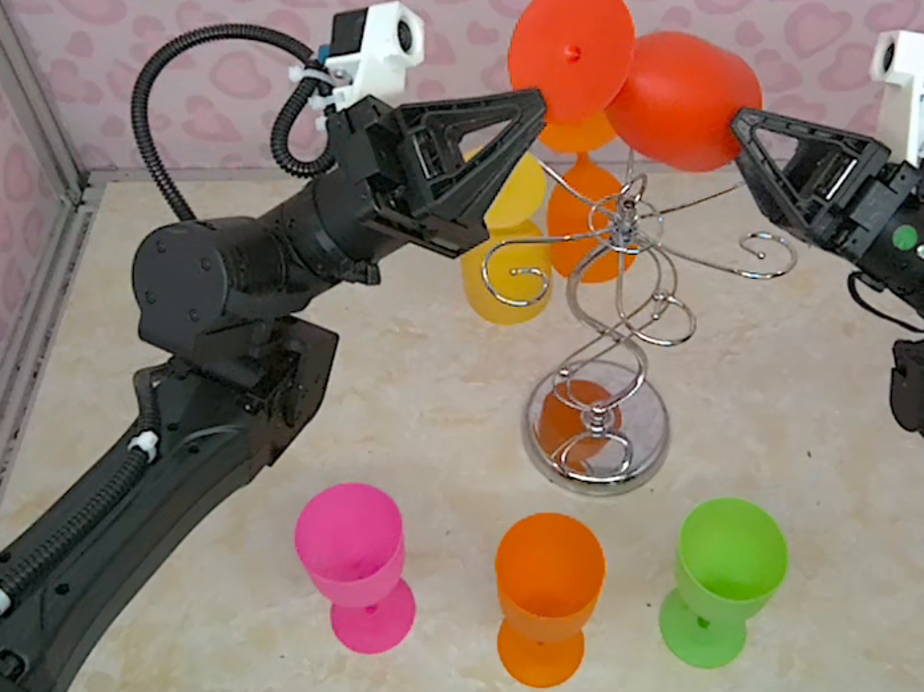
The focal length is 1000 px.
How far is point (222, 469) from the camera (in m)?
0.53
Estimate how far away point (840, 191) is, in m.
0.57
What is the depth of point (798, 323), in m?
1.08
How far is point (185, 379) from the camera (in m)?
0.55
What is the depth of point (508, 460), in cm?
98.2
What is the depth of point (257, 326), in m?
0.53
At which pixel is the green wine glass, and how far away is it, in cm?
(734, 561), 80.7 cm
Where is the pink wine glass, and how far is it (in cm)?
(350, 538), 79.2 cm
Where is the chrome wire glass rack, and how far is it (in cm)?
(597, 425), 98.4 cm
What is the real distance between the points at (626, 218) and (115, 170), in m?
0.78
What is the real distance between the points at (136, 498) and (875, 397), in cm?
78.2
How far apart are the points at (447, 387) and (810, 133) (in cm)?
55.3
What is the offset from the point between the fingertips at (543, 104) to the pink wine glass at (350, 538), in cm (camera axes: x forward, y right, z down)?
27.2, -14.0, 30.5
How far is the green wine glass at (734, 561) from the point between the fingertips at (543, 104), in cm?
46.7
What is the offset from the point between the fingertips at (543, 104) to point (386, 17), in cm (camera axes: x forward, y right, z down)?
4.1, -8.7, -5.5
